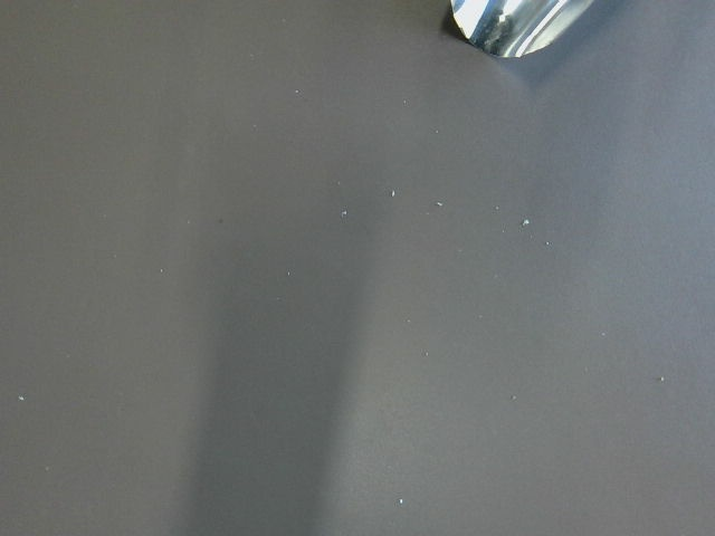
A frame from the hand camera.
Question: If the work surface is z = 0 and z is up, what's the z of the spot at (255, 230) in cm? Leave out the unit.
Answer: 0.0

